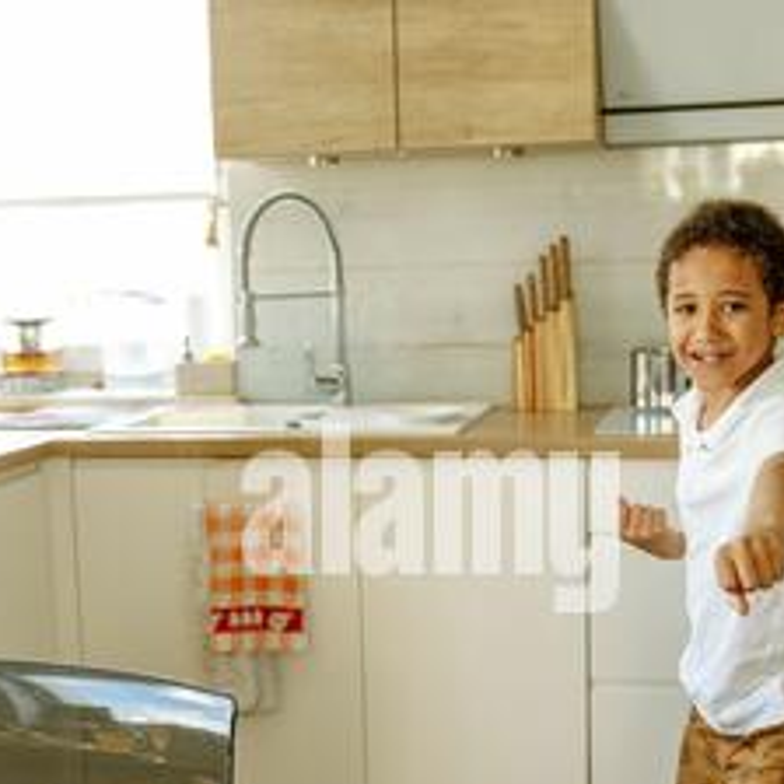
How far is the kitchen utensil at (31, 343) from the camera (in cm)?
416.8
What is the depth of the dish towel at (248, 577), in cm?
328.7
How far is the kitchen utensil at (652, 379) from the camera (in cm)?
356.4
